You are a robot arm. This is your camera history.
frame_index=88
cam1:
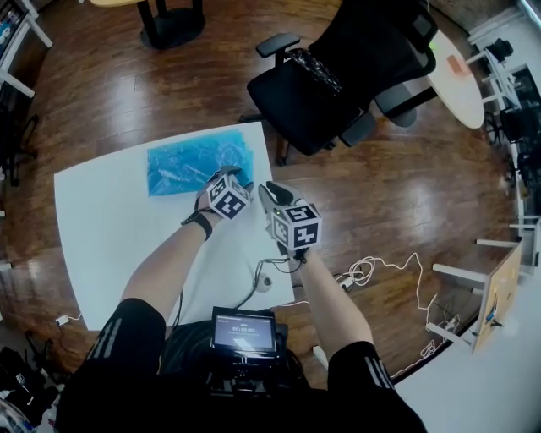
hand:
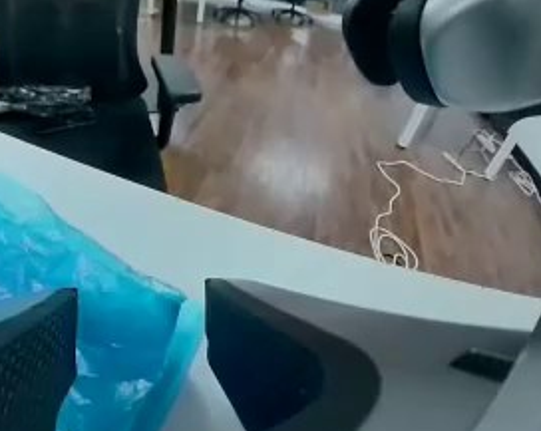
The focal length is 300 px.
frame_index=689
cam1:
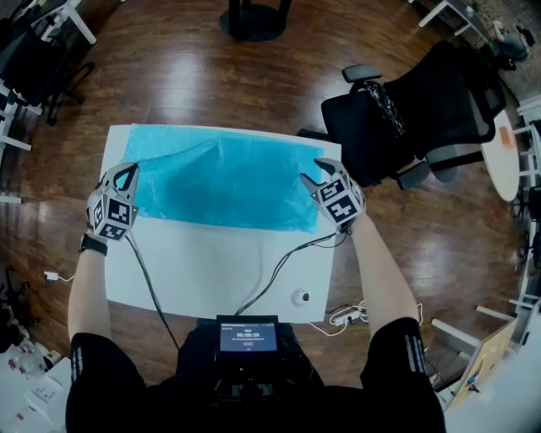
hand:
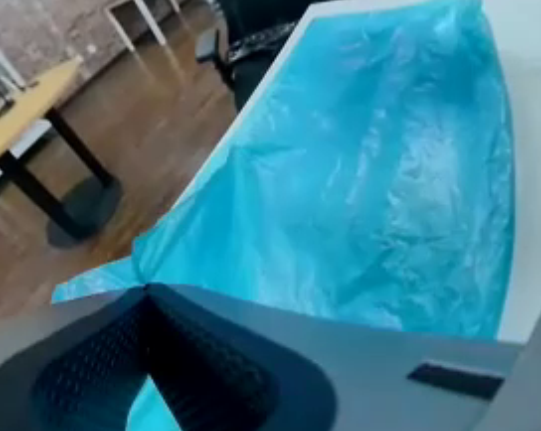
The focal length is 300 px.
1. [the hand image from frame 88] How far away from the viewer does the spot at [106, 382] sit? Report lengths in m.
It's 0.11 metres away.
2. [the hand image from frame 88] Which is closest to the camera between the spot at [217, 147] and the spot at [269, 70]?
Should be the spot at [217, 147].
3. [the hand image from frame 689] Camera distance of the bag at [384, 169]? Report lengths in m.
Its depth is about 0.29 metres.
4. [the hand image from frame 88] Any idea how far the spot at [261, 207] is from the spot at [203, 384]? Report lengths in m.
They're about 1.19 metres apart.
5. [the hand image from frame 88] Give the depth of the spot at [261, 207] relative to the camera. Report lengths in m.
Depth: 1.31 metres.
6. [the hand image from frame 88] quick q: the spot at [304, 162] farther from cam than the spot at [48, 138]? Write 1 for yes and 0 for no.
1
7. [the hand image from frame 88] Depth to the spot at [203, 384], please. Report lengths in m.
About 0.13 metres from the camera.
